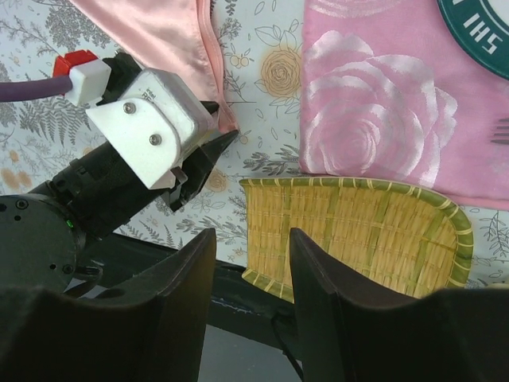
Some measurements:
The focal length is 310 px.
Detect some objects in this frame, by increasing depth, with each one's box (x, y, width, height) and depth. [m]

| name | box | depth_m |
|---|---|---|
| green rimmed plate | [438, 0, 71, 80] | 0.208 |
| woven bamboo basket | [240, 177, 233, 125] | 0.293 |

